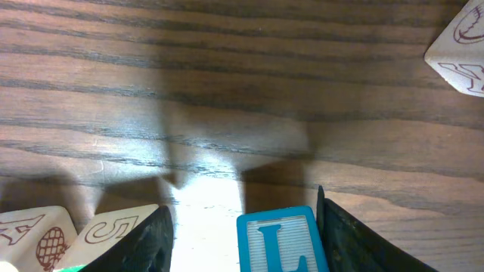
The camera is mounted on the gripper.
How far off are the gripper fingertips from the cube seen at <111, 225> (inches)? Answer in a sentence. The cube seen at <111, 225> sits 2.1 inches from the gripper's fingertips.
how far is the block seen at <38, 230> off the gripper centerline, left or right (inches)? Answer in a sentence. Measured left/right from the fingertips, the block seen at <38, 230> sits 3.0 inches left.
